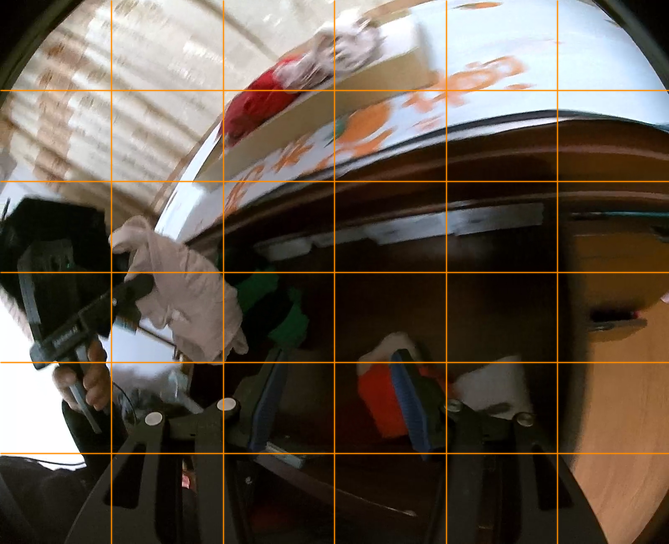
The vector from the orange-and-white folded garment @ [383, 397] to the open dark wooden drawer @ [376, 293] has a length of 12.9 centimetres.
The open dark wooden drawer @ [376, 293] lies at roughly 28.5 centimetres from the camera.
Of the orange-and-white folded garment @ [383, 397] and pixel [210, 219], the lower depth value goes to the orange-and-white folded garment @ [383, 397].
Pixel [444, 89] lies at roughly 11.7 centimetres from the camera.
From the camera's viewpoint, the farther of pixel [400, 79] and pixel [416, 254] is pixel [416, 254].
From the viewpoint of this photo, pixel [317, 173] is 15.5 centimetres away.
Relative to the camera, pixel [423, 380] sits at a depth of 9.3 centimetres.
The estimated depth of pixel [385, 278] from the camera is 28.5 centimetres.
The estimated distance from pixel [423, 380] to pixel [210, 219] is 25.3 centimetres.
